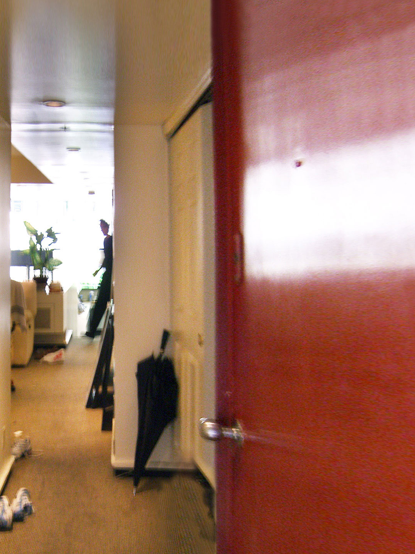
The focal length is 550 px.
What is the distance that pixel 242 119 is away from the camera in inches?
37.4

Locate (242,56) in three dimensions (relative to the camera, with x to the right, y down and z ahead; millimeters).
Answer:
(60, -374, 937)

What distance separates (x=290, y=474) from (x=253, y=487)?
190mm

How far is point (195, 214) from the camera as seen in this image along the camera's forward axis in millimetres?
2912

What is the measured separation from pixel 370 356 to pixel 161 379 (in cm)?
288

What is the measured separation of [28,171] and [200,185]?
658 cm

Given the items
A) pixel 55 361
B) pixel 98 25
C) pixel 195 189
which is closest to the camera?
pixel 98 25

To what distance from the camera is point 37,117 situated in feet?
11.3

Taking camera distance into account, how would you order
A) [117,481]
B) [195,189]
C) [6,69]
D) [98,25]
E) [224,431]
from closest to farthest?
1. [224,431]
2. [98,25]
3. [6,69]
4. [195,189]
5. [117,481]

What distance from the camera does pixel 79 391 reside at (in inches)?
214

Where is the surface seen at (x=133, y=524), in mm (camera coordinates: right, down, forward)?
(-401, 1337, 2976)

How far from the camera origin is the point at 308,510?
2.27ft

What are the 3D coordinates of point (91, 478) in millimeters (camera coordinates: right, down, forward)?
(-750, 1299, 3540)

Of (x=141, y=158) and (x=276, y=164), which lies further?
(x=141, y=158)

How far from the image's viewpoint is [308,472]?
698 mm

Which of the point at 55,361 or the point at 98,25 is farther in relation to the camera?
the point at 55,361

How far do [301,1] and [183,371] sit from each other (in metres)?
2.76

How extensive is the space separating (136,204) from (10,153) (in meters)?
0.94

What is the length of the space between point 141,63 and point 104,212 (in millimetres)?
9934

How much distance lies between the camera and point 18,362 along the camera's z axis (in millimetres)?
6346

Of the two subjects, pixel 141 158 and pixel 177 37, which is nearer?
pixel 177 37

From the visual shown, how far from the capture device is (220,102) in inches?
41.8

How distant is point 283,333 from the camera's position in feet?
2.55
